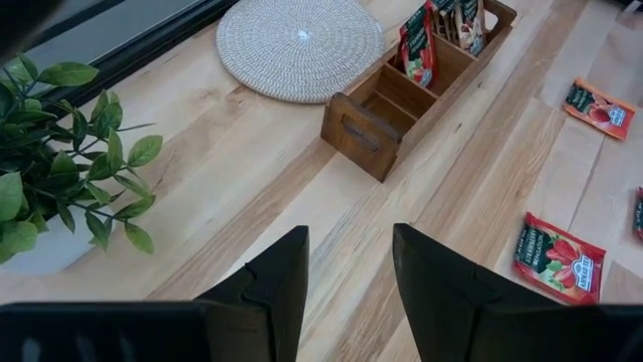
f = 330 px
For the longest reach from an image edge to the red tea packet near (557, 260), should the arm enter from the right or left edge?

left

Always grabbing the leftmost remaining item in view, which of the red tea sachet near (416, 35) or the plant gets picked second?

the red tea sachet

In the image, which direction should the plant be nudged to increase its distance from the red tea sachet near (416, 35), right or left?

left

